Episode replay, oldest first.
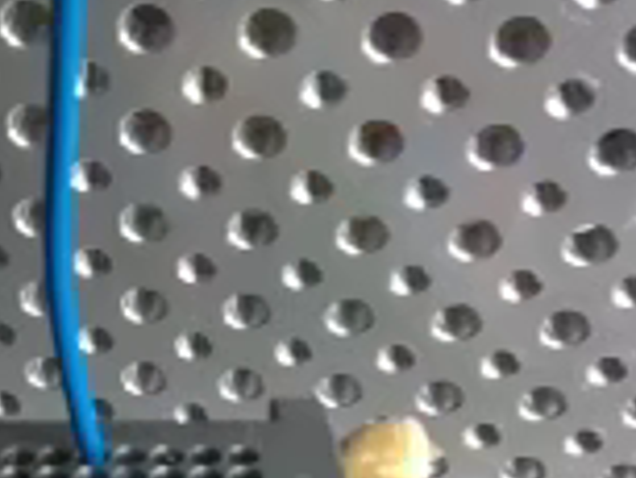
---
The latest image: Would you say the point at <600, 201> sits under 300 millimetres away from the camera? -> yes
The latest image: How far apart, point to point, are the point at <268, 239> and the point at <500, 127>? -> 46 millimetres
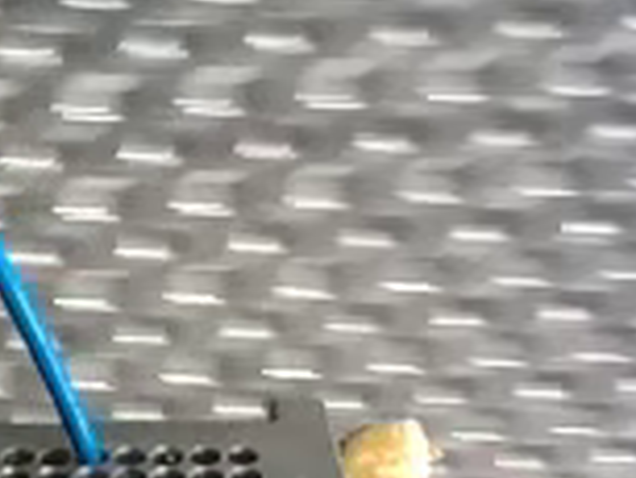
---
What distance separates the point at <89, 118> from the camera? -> 205 millimetres
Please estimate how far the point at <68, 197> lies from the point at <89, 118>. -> 16 millimetres
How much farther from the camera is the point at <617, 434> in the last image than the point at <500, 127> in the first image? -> 47 millimetres
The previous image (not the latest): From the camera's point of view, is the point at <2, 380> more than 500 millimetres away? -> no
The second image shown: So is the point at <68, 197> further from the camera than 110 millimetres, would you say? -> yes
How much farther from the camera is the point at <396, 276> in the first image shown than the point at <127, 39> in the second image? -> 43 millimetres
